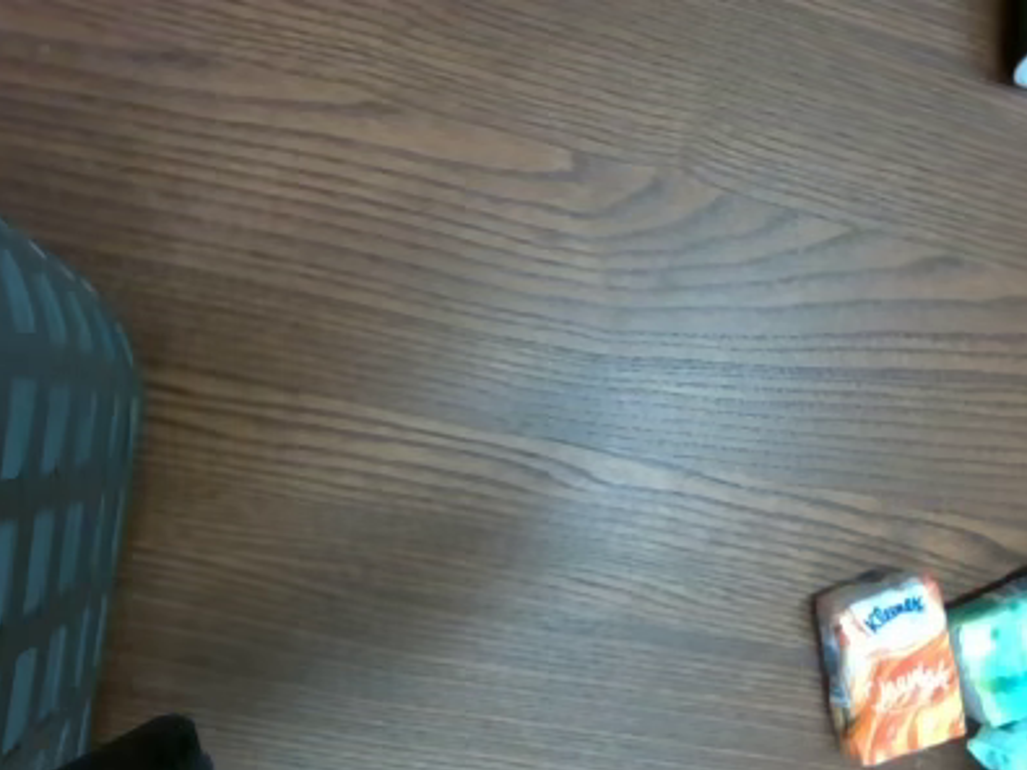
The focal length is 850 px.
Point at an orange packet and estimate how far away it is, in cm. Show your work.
Position in the image: (887, 659)
Opposite edges: (872, 579), (905, 753)
Size in pixels = sqrt((905 - 872)^2 + (753 - 579)^2) = 177 px
Physical size ≈ 7.8 cm
Depth = focal length * physical size / size in pixels = 850 * 7.8 / 177 = 37.5 cm
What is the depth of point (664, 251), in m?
0.368
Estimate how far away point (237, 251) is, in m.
0.333
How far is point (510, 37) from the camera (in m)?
0.352
